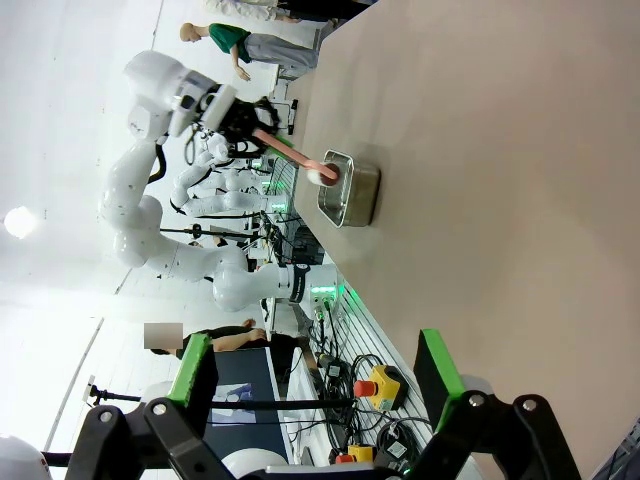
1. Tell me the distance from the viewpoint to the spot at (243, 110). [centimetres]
I'd estimate 59.9 centimetres.
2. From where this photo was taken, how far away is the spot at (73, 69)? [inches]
Maybe 115.1 inches.
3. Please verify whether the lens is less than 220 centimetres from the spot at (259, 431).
Yes
